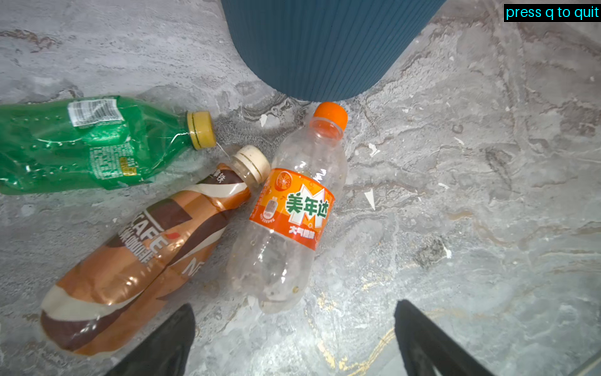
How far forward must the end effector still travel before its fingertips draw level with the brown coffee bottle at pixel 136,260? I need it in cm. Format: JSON {"result_cm": 4}
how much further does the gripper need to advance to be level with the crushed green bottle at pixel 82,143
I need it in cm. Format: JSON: {"result_cm": 10}
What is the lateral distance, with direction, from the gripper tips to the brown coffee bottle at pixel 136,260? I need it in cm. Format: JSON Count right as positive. {"right_cm": -10}
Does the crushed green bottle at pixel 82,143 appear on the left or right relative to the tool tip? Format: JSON {"result": "left"}
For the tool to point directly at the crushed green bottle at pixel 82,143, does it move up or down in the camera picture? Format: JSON {"result": "up"}
